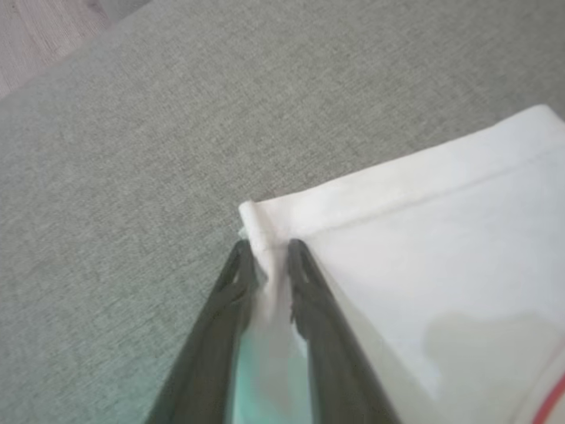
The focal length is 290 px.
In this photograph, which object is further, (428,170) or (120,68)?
(120,68)

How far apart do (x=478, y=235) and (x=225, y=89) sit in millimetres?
113

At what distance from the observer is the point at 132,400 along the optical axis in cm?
9.6

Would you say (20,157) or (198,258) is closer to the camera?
(198,258)

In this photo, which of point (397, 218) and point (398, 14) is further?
point (398, 14)

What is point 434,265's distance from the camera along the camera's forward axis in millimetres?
98

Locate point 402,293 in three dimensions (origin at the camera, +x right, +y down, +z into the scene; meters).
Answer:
(0.040, 0.027, 0.096)

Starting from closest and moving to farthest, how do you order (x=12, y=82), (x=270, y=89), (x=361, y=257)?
(x=361, y=257)
(x=270, y=89)
(x=12, y=82)

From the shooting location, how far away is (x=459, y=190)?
0.10 meters

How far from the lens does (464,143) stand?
0.11m

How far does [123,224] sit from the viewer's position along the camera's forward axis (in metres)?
0.11

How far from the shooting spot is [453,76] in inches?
4.59

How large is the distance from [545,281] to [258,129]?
113 mm

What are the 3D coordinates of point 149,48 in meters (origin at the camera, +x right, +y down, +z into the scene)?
(-0.064, -0.079, 0.137)

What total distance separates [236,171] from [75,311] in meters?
0.08

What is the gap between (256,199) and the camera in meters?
0.11

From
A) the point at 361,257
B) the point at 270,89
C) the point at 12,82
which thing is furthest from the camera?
the point at 12,82

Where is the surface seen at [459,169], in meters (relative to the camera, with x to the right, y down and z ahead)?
(0.064, -0.015, 0.107)

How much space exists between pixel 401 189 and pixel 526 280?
4.9 centimetres

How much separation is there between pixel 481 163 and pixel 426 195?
2.4 centimetres

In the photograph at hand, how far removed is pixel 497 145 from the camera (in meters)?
0.11

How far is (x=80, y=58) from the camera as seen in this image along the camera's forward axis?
141 mm

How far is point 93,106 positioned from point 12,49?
742mm
